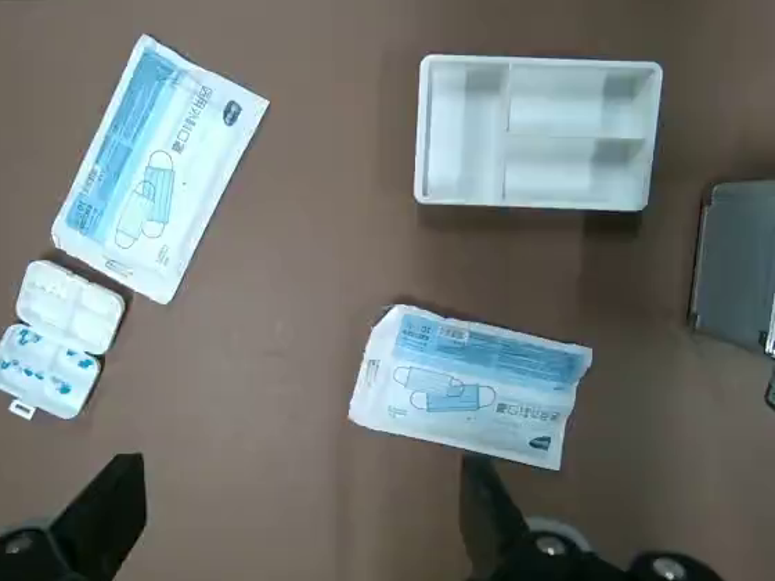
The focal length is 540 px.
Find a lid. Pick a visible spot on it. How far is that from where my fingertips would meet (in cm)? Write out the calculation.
Where the fingertips would meet: at (306, 464), depth ≈ 15.6 cm
Lid: at (78, 313), depth ≈ 58.7 cm
Ahead = object depth − fingertip depth = 58.7 − 15.6 = 43.1 cm
Right of the fingertips ≈ -27.3 cm
Down from the fingertips ≈ -2.5 cm
Straight-line distance = √(ahead² + right² + down²) = √(43.1² + (-27.3)² + (-2.5)²) = 51.1 cm
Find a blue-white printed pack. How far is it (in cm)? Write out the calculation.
Pixel: (176, 129)
Opposite edges: (104, 272), (204, 70)
Apparent size = √((204 − 104)² + (272 − 70)²) = 225 px
Real size ≈ 24.0 cm
Distance = focal length × real size ÷ apparent size = 540 × 24.0 ÷ 225 = 57.6 cm
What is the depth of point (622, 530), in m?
0.621
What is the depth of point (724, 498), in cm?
61.3
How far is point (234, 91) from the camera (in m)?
0.558
